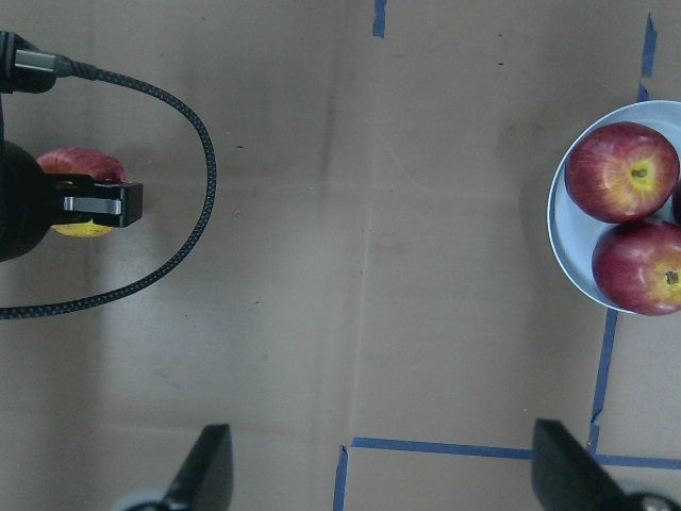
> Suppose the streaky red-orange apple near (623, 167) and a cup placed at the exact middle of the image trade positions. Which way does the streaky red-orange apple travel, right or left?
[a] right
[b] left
b
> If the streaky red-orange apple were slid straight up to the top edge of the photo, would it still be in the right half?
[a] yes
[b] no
a
